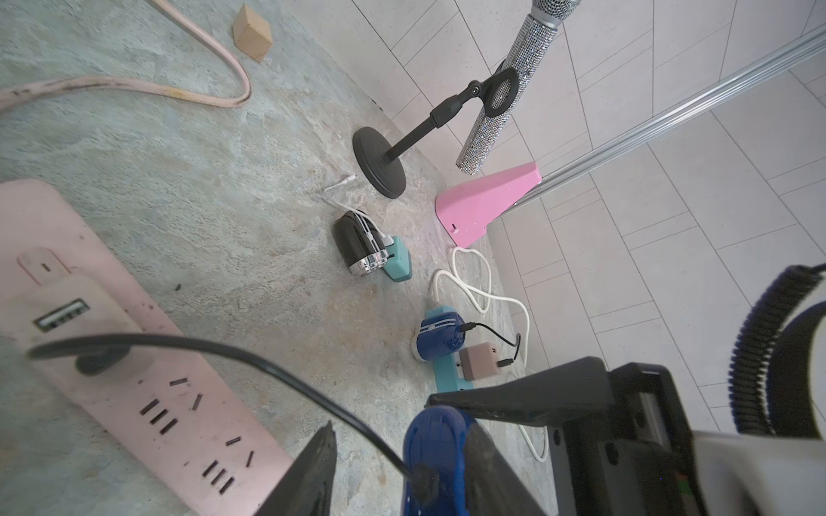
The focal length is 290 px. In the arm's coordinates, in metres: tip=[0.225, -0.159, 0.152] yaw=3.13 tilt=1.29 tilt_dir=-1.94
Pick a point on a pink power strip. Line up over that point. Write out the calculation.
Pink power strip: at (170, 409)
Where the gripper would land: (219, 463)
Offset right in the image ≈ -0.034 m
Offset up in the image ≈ 0.022 m
Image right, in the arm's axes = (cos(yaw), sin(yaw)) = (cos(3.13), sin(3.13)) = (-1.000, 0.012)
Image up, in the arm's axes = (-sin(yaw), cos(yaw)) = (-0.012, -1.000)
Move = offset right × image right + offset up × image up = -0.034 × (-1.000, 0.012) + 0.022 × (-0.012, -1.000) = (0.034, -0.022) m
New position = tip + move = (0.225, -0.159) + (0.034, -0.022) = (0.259, -0.181) m
Length of the move = √(0.034² + (-0.022)²) = 0.040 m
Lined up to begin with (within 0.02 m)? 0.040 ≥ 0.02, so no
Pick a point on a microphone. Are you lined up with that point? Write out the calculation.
Microphone: at (488, 124)
Where the gripper would land: (219, 463)
Offset right in the image ≈ 0.161 m
Offset up in the image ≈ 0.386 m
Image right, in the arm's axes = (cos(yaw), sin(yaw)) = (cos(3.13), sin(3.13)) = (-1.000, 0.012)
Image up, in the arm's axes = (-sin(yaw), cos(yaw)) = (-0.012, -1.000)
Move = offset right × image right + offset up × image up = 0.161 × (-1.000, 0.012) + 0.386 × (-0.012, -1.000) = (-0.166, -0.384) m
New position = tip + move = (0.225, -0.159) + (-0.166, -0.384) = (0.059, -0.543) m
Length of the move = √((-0.166)² + (-0.384)²) = 0.418 m
Lined up (within 0.02 m)? 0.418 ≥ 0.02, so no
